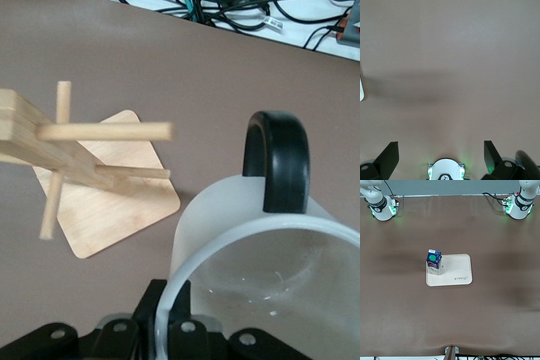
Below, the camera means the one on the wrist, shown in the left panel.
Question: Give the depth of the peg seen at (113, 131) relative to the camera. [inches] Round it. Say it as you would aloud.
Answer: Seven inches

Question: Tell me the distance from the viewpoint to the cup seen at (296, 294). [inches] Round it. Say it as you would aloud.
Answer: Seven inches

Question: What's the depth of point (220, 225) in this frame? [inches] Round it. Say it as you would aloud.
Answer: Five inches

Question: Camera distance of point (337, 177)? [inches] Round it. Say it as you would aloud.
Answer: Twenty-one inches

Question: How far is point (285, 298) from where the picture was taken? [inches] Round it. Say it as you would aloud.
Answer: Seven inches

